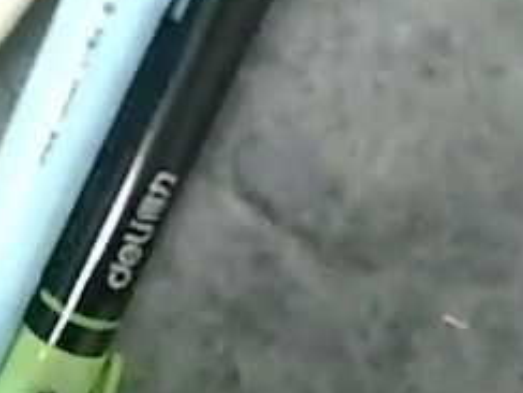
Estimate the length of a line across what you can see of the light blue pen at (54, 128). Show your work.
Actual size: about 1.1 cm
Endpoints: (15, 110), (100, 150)
Size in the image = sqrt((100 - 15)^2 + (150 - 110)^2) = 94 px
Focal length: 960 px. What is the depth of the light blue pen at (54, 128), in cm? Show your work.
Distance from the camera = focal length * actual size / size in the image = 960 * 1.1 / 94 = 11.2 cm
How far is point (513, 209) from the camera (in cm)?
11.9
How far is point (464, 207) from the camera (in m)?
0.12
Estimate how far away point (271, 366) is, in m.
0.13
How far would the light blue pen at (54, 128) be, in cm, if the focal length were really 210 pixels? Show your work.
Distance from the camera = focal length * actual size / size in the image = 210 * 1.1 / 94 = 2.5 cm
